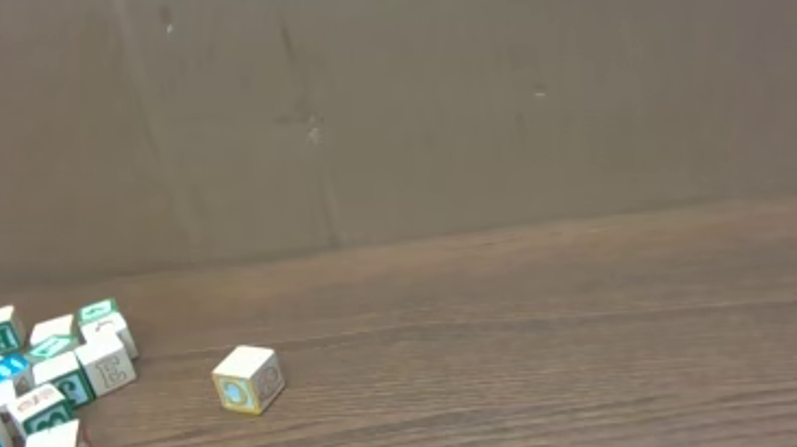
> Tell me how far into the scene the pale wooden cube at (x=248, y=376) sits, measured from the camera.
The pale wooden cube at (x=248, y=376) sits 43.2 centimeters from the camera.
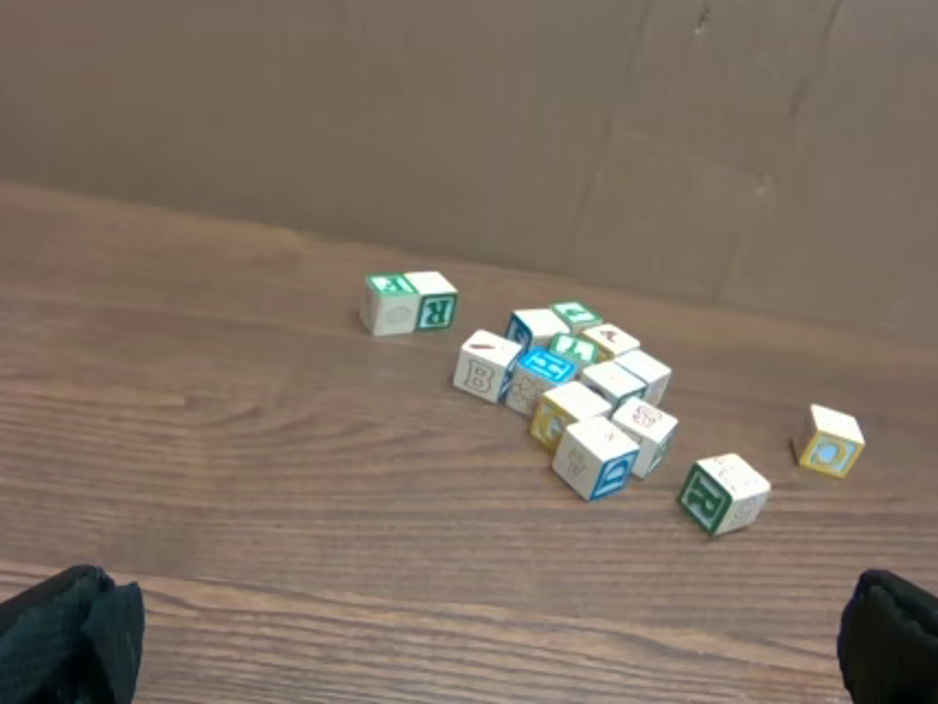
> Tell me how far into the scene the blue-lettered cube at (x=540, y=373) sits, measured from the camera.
The blue-lettered cube at (x=540, y=373) sits 41.6 centimeters from the camera.
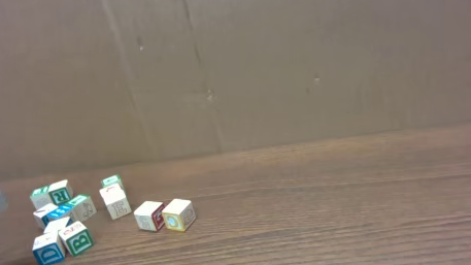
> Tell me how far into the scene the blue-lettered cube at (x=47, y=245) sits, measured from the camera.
The blue-lettered cube at (x=47, y=245) sits 42.8 centimeters from the camera.
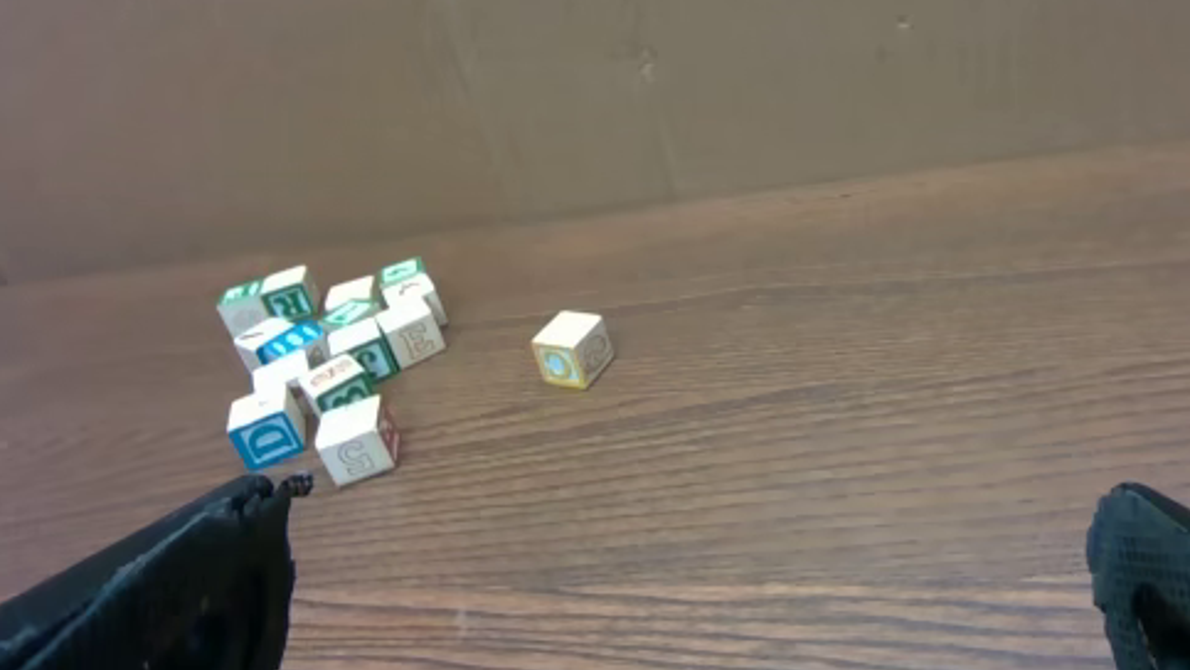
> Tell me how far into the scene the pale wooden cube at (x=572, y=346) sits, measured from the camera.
The pale wooden cube at (x=572, y=346) sits 43.3 centimeters from the camera.
